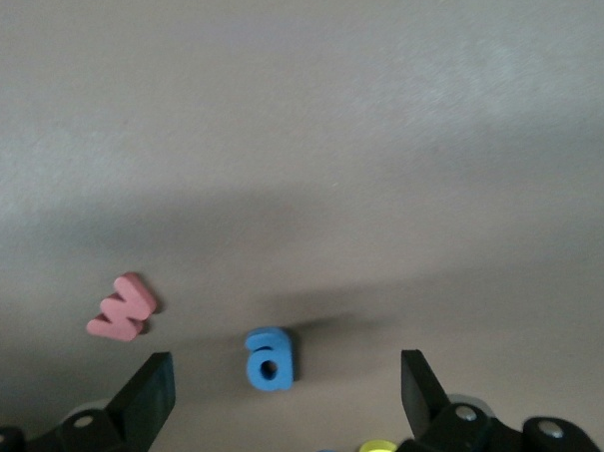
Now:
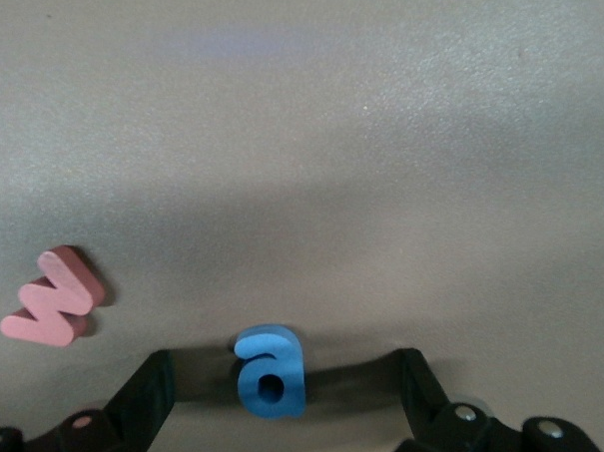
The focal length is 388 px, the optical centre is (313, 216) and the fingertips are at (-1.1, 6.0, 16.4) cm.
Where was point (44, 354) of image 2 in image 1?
[113, 346]
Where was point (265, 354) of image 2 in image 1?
[265, 347]
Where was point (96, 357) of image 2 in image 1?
[149, 348]
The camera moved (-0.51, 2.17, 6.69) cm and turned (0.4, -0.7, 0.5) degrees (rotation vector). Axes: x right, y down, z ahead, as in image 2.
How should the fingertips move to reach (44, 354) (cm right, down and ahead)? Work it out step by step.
Match in image 1: (113, 346)
Lens distortion: small
With the camera's turn undone = (113, 346) rotated by (-0.4, 0.7, -0.5) degrees = (120, 350)
Disparity in x = 120 - 44 = 76 px
Pixels from centre = 120 - 313 = -193 px
Depth = (focal length × move right - pixels from centre × move ahead) / disparity = (388 × (-0.51) - (-193) × 6.69) / 76 = (-197.88 - (-1291.17)) / 76 = 1093.29 / 76 = 14.4 cm
Right of the camera ≈ -10.2 cm
Down from the camera ≈ 5.2 cm
From the fingertips = (right, down, depth) - fingertips = (-10.2, 5.2, 14.4) - (-1.1, 6.0, 16.4) = (-9.1, -0.8, -2.0) cm
Is that point where the fingertips would close? no
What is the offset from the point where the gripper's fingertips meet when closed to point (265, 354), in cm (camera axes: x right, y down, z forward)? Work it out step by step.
Match in image 1: (265, 347)
Lens distortion: small
With the camera's turn undone = (265, 347) rotated by (-0.4, 0.7, -0.5) degrees = (271, 350)
Disparity in x = 271 - 265 = 6 px, too small to triangulate
Depth by eye ≈ 13.9 cm
Right of the camera = (x - centre x) × depth / focal length = (265 - 313) × 13.9 / 388 = -1.7 cm
Down from the camera = (y - centre y) × depth / focal length = (354 - 216) × 13.9 / 388 = 4.9 cm
From the fingertips = (right, down, depth) - fingertips = (-1.7, 4.9, 13.9) - (-1.1, 6.0, 16.4) = (-0.6, -1.1, -2.5) cm
Is that point where the fingertips would close? maybe
